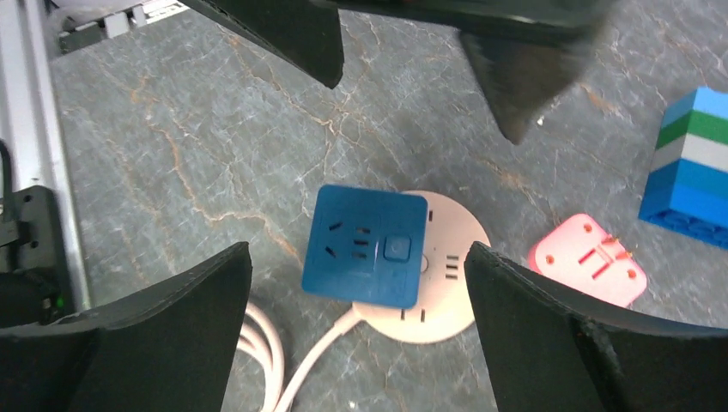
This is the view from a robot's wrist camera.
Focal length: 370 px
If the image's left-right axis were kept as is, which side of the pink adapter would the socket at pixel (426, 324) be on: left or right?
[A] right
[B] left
[B] left

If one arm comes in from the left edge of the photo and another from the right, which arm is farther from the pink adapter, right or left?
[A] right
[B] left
[B] left

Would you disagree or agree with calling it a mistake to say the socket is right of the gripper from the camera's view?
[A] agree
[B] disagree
[B] disagree

